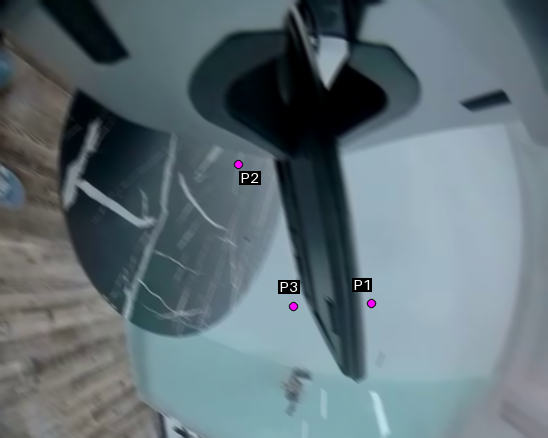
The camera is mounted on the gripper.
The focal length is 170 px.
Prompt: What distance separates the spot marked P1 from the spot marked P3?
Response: ~0.385 m.

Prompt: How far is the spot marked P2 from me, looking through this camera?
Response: ~0.361 m.

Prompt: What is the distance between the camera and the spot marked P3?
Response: ~0.723 m.

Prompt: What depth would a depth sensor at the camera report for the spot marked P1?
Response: ~0.664 m.

